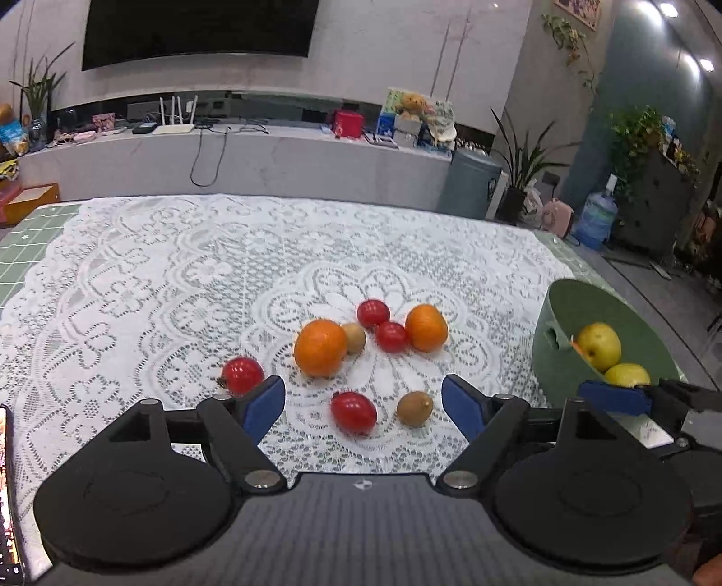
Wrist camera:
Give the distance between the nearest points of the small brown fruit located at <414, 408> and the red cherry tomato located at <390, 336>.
~6 centimetres
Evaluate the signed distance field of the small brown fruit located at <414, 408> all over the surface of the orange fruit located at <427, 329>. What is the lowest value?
~6 centimetres
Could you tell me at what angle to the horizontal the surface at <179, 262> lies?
~0 degrees
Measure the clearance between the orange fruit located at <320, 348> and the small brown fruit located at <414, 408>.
~5 centimetres
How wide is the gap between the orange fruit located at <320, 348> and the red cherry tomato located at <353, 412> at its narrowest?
~2 centimetres
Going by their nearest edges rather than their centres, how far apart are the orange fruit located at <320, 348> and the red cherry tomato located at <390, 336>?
~5 centimetres
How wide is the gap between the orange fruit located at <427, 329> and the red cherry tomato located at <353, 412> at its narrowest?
~9 centimetres
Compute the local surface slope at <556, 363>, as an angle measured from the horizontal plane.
~74 degrees
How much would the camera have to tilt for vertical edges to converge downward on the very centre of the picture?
~54 degrees
